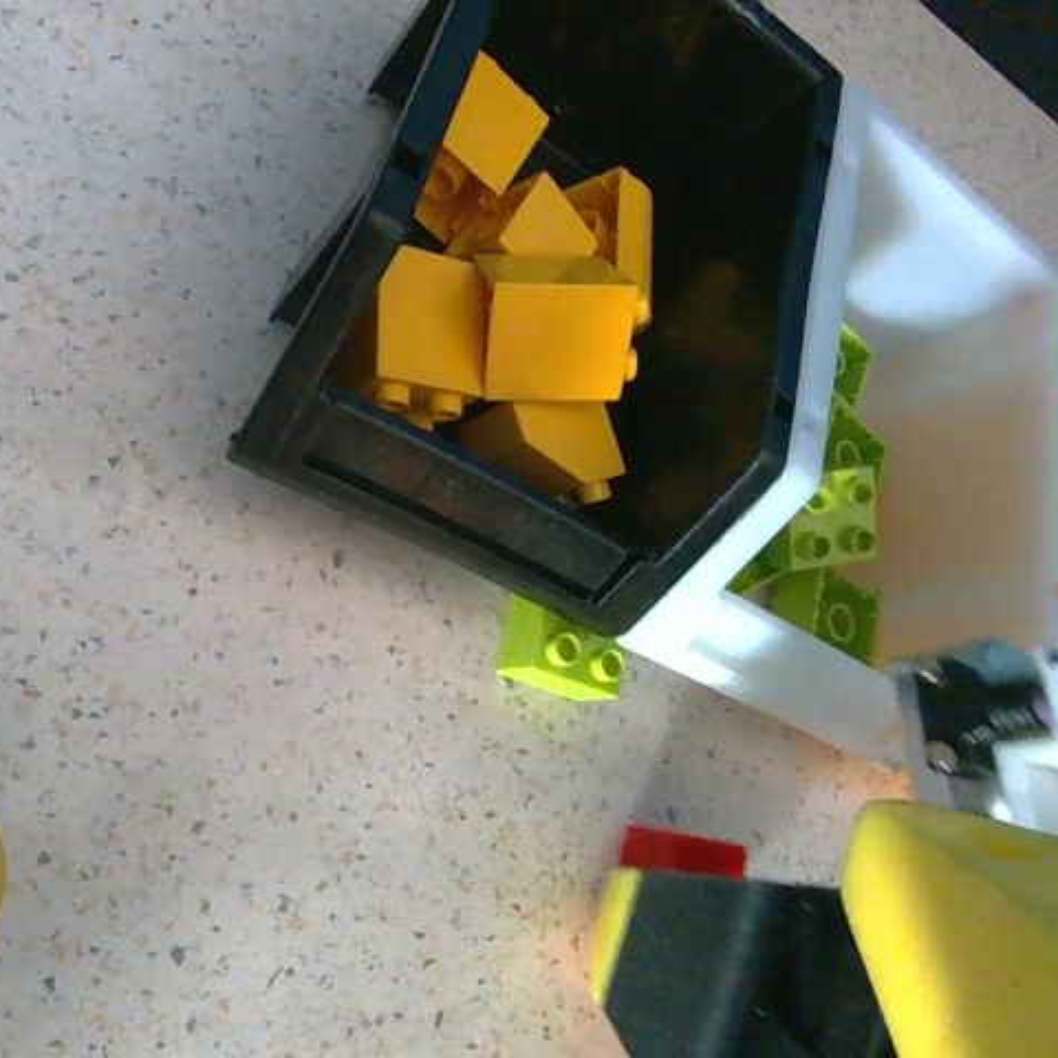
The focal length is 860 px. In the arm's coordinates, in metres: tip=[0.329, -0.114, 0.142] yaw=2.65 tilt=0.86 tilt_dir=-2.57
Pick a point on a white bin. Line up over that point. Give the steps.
White bin: pixel (959, 331)
Going straight down, the gripper lands at: (156, 790)
Error right in the image ≈ 0.274 m
Error up in the image ≈ 0.164 m
Image right, in the arm's axes = (cos(yaw), sin(yaw)) = (cos(2.65), sin(2.65)) = (-0.882, 0.472)
Image up, in the arm's axes = (-sin(yaw), cos(yaw)) = (-0.472, -0.882)
Move = error right × image right + error up × image up = 0.274 × (-0.882, 0.472) + 0.164 × (-0.472, -0.882) = (-0.319, -0.015) m
Goal = tip + move = (0.329, -0.114) + (-0.319, -0.015) = (0.010, -0.129) m
Distance to move = √((-0.319)² + (-0.015)²) = 0.319 m
Already lined up (within 0.02 m)? 0.319 ≥ 0.02, so no
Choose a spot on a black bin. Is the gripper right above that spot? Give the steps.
Black bin: pixel (430, 497)
Going straight down, the gripper lands at: (156, 790)
Error right in the image ≈ 0.054 m
Error up in the image ≈ 0.071 m
Image right, in the arm's axes = (cos(yaw), sin(yaw)) = (cos(2.65), sin(2.65)) = (-0.882, 0.472)
Image up, in the arm's axes = (-sin(yaw), cos(yaw)) = (-0.472, -0.882)
Move = error right × image right + error up × image up = 0.054 × (-0.882, 0.472) + 0.071 × (-0.472, -0.882) = (-0.081, -0.037) m
Goal = tip + move = (0.329, -0.114) + (-0.081, -0.037) = (0.248, -0.151) m
Distance to move = √((-0.081)² + (-0.037)²) = 0.089 m
Lined up (within 0.02 m)? 0.089 ≥ 0.02, so no
